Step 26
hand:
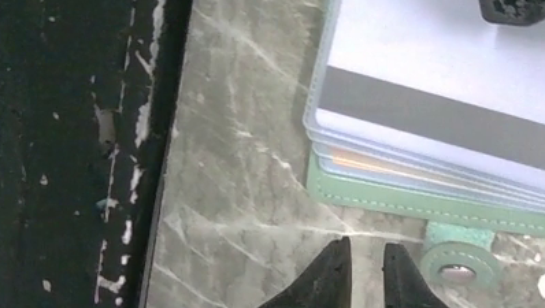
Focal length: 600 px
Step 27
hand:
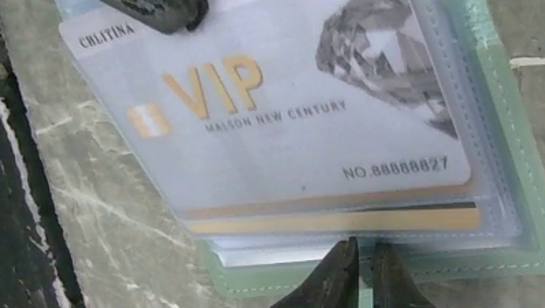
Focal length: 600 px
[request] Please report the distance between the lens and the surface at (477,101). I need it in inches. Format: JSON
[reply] {"result_in": 4.7}
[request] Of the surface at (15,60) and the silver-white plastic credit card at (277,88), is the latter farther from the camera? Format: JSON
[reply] {"result": false}
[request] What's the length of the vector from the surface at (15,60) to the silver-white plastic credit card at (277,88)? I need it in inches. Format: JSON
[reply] {"result_in": 4.2}
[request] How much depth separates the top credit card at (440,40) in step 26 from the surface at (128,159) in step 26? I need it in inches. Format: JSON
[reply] {"result_in": 2.0}
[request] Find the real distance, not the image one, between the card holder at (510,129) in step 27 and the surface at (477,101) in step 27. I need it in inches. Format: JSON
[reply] {"result_in": 0.4}
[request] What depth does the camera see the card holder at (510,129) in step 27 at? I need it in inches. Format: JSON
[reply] {"result_in": 4.8}
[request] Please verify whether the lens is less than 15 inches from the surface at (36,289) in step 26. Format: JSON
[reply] {"result": true}
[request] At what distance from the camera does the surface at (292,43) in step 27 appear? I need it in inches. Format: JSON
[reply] {"result_in": 4.7}
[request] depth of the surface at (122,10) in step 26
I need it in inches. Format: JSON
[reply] {"result_in": 7.9}
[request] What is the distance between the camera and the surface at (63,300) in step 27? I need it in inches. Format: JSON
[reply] {"result_in": 8.9}
